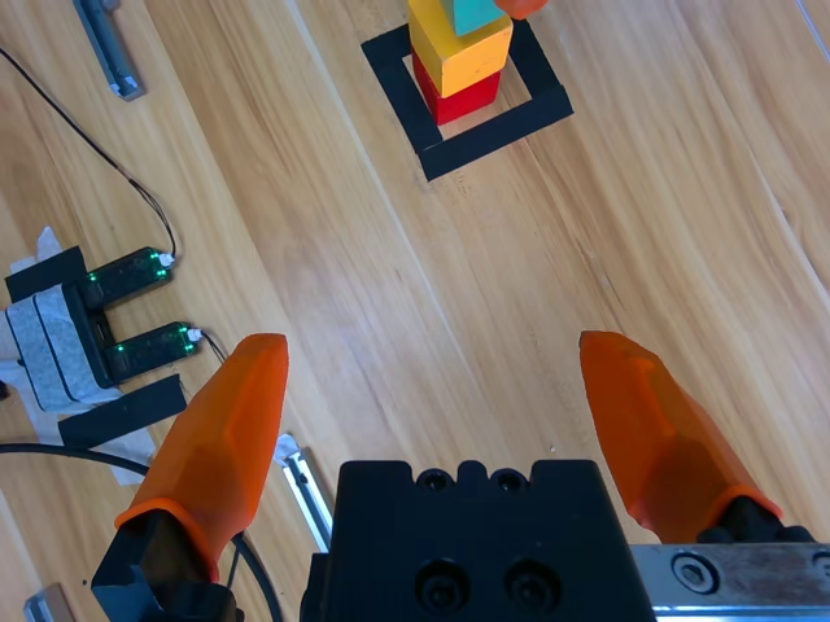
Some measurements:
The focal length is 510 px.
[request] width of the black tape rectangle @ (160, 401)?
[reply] 22 mm
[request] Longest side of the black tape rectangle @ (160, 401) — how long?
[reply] 88 mm
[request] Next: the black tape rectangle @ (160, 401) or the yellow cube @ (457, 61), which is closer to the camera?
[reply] The yellow cube
